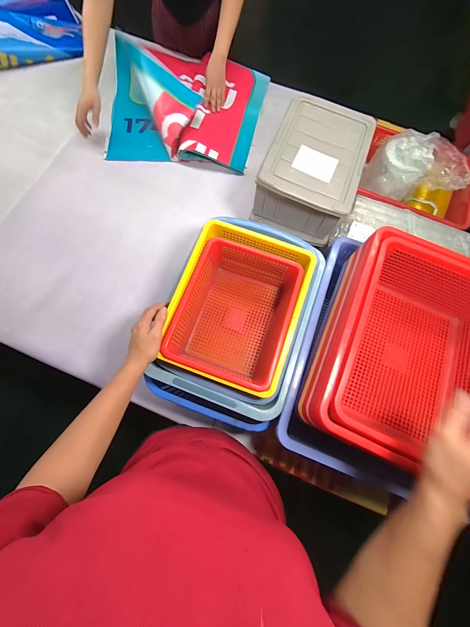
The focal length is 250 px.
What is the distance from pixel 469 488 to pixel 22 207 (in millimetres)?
1133

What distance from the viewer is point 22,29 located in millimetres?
965

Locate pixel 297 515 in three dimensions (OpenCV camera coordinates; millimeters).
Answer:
(160, 513, 633)

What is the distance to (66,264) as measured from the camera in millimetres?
704

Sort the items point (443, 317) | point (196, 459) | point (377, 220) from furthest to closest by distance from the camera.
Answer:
1. point (377, 220)
2. point (443, 317)
3. point (196, 459)

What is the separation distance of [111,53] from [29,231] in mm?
757

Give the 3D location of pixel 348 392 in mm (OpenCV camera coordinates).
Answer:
(219, 152, 480)

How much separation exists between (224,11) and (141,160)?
1.766ft

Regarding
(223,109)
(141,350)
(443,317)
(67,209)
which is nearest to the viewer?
(141,350)

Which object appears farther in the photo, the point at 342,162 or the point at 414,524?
the point at 342,162

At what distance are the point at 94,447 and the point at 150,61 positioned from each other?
1.11m

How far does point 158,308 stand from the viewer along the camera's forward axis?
47.3 cm

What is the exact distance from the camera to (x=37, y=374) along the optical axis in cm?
159.5

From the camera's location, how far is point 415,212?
0.65m

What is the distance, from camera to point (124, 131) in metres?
0.88

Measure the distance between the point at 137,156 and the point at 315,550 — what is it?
1.25 metres

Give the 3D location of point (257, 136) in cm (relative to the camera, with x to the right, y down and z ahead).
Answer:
(8.3, -63.9, 89.9)

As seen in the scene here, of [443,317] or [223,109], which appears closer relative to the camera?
[443,317]

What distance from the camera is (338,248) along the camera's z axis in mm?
568

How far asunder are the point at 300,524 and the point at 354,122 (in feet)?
3.29

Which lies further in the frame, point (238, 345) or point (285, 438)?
point (238, 345)

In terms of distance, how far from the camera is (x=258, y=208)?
62.0 cm

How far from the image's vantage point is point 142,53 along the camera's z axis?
0.81 m
